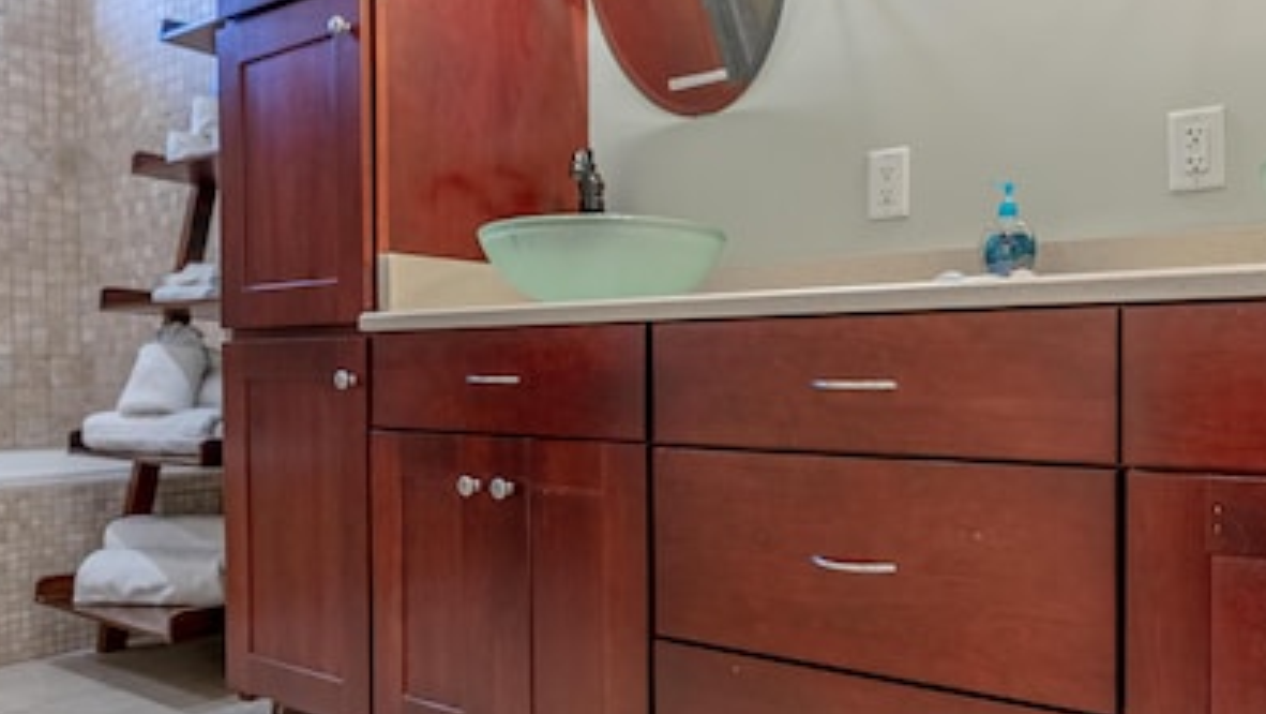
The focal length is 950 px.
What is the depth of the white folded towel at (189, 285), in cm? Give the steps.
Edge pixels: (150, 291), (219, 286)
True size ~ 17.4 cm
Size in pixels = sqrt((219 - 150)**2 + (291 - 286)**2) = 69 px
Distance from the camera = focal length * true size / size in pixels = 950 * 17.4 / 69 = 239.6 cm
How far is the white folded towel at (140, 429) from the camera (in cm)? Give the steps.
Edge pixels: (78, 435), (220, 430)
True size ~ 34.7 cm
Size in pixels = sqrt((220 - 78)**2 + (435 - 430)**2) = 142 px
Distance from the camera = focal length * true size / size in pixels = 950 * 34.7 / 142 = 232.1 cm
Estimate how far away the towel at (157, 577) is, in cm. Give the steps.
Edge pixels: (73, 576), (222, 578)
True size ~ 35.9 cm
Size in pixels = sqrt((222 - 73)**2 + (578 - 576)**2) = 149 px
Distance from the camera = focal length * true size / size in pixels = 950 * 35.9 / 149 = 228.9 cm
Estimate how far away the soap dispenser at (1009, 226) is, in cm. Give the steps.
Edge pixels: (1008, 181), (1008, 276)
True size ~ 14.9 cm
Size in pixels = 276 - 181 = 95 px
Distance from the camera = focal length * true size / size in pixels = 950 * 14.9 / 95 = 149.0 cm
